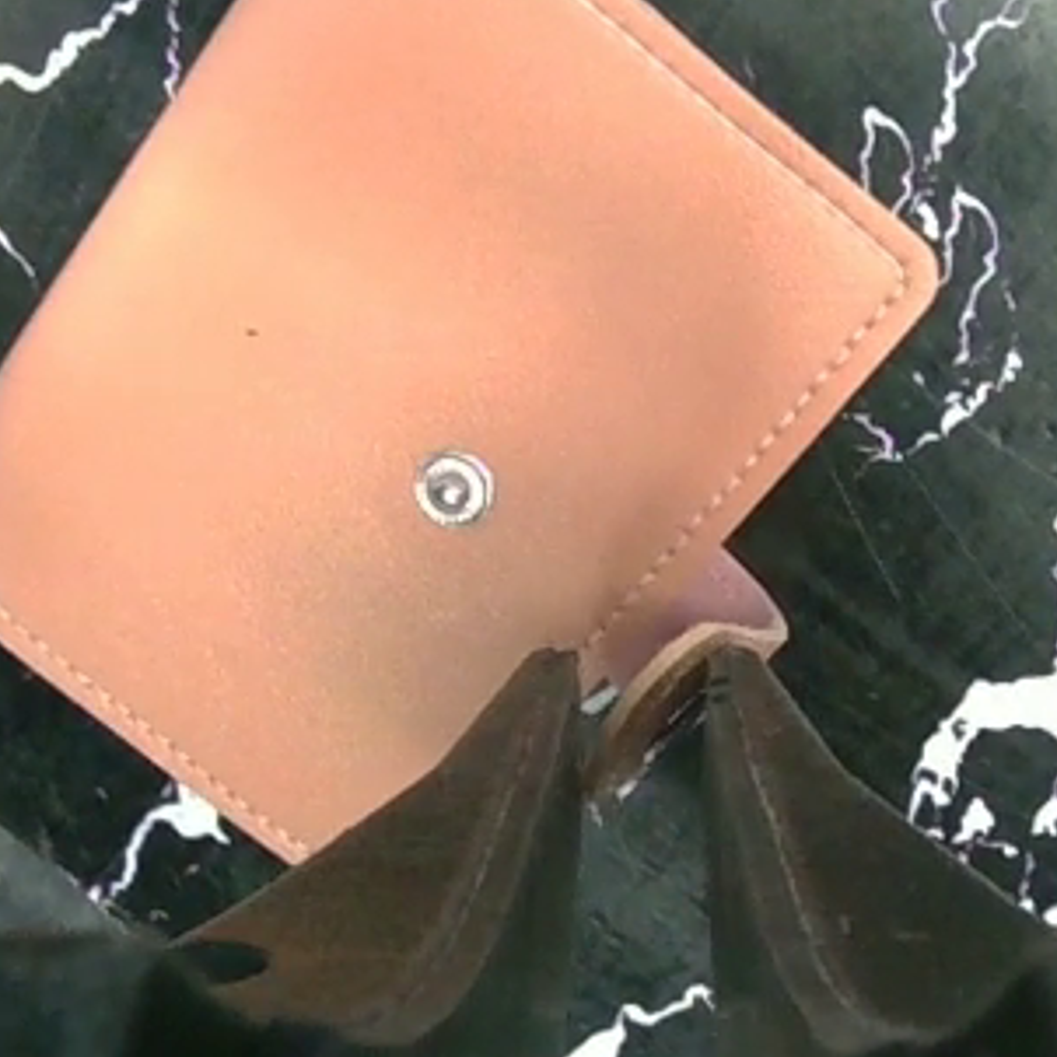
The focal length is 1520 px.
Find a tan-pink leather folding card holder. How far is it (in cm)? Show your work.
Position in the image: (474, 306)
Opposite edges: (129, 167), (768, 646)
Apparent size = sqrt((768 - 129)^2 + (646 - 167)^2) = 799 px
Actual size ≈ 8.8 cm
Depth = focal length * actual size / apparent size = 1520 * 8.8 / 799 = 16.7 cm
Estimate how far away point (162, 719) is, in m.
0.180
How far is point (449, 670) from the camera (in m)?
0.171
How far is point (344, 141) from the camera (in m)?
0.159
